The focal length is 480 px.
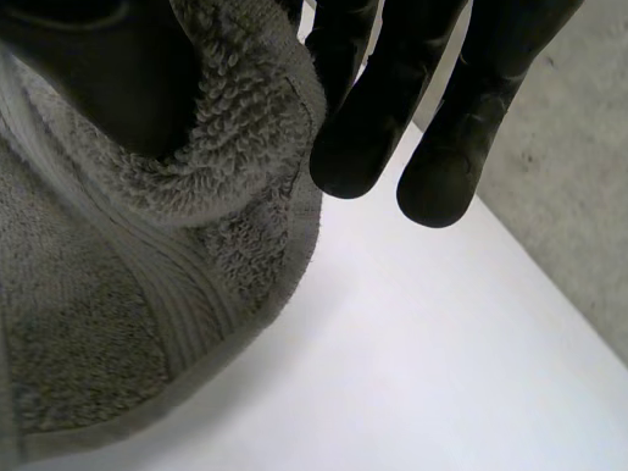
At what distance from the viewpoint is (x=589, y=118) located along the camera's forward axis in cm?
57.6

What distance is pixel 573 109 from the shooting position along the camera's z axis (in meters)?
0.583

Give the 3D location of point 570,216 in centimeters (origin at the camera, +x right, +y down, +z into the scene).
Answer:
(31.4, -2.3, 60.9)

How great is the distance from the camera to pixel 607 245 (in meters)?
0.595

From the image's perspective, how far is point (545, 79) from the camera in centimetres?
59.0

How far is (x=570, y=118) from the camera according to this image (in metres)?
0.587

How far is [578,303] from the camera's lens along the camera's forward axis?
62.4 cm

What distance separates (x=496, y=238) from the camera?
591mm

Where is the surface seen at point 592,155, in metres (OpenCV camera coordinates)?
(0.327, -0.094, 0.583)

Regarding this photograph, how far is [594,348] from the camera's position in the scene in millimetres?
573

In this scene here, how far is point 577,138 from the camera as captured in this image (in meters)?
0.587

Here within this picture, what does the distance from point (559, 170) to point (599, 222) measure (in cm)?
7.7

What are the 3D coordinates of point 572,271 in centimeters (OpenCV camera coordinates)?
(32.2, 4.5, 62.0)

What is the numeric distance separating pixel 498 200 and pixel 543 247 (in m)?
0.080
